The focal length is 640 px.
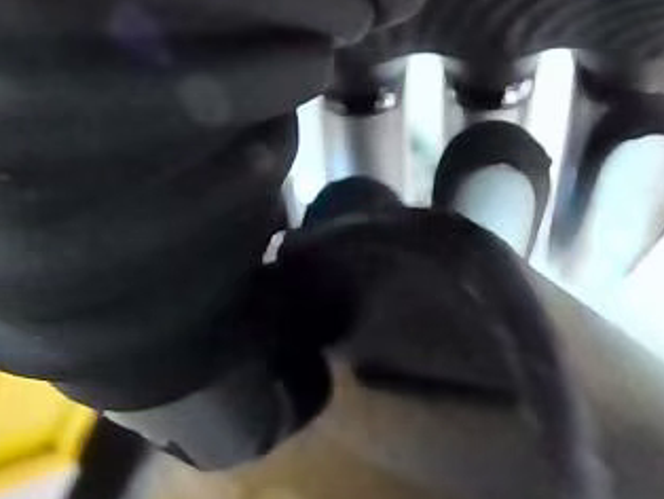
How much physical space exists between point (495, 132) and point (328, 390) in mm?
66

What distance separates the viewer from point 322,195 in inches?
4.75

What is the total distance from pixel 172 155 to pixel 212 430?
0.040 meters

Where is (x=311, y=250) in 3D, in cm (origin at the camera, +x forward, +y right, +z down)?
(8.7, -0.3, 0.0)

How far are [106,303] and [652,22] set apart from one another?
0.279 feet

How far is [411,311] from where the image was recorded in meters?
0.079

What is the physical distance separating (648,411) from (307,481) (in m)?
0.057

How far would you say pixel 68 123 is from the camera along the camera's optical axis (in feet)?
0.177

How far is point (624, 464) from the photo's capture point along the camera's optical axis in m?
0.059

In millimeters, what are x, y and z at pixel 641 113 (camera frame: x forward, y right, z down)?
(110, 54, -23)

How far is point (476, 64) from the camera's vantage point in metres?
0.113

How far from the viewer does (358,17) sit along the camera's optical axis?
0.223ft

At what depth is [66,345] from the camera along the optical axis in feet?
0.222

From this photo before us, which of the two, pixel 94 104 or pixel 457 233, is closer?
pixel 94 104

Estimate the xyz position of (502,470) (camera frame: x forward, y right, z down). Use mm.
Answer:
(67, 19, 24)

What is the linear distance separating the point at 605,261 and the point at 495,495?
0.080 meters

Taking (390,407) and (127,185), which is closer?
(127,185)

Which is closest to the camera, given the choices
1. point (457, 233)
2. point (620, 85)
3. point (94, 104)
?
point (94, 104)

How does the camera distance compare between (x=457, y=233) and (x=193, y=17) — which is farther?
(x=457, y=233)

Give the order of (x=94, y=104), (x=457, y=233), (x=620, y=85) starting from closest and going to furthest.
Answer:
(x=94, y=104) → (x=457, y=233) → (x=620, y=85)

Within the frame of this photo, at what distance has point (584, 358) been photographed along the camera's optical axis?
66mm

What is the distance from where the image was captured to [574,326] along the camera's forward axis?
6.9 centimetres
